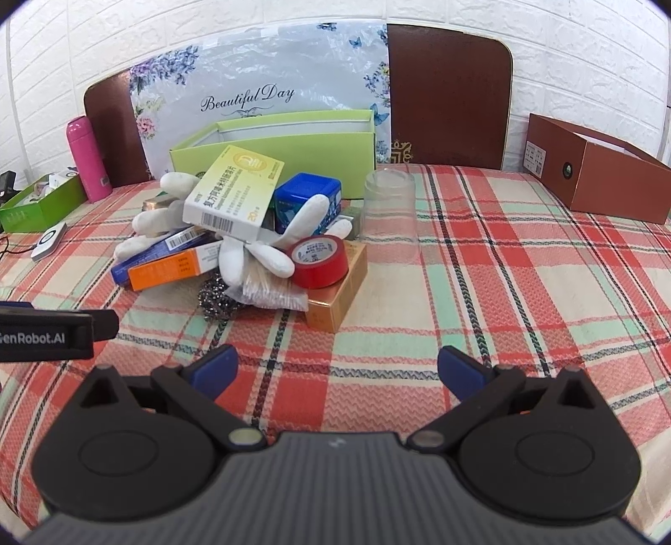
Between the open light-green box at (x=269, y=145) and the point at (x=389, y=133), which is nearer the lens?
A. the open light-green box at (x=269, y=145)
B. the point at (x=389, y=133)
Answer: A
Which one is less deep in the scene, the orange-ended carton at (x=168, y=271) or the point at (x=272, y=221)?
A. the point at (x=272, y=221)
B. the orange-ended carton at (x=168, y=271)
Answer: B
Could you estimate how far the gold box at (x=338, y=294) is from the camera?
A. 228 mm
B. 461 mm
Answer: A
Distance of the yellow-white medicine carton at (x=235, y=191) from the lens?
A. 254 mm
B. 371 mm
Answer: A
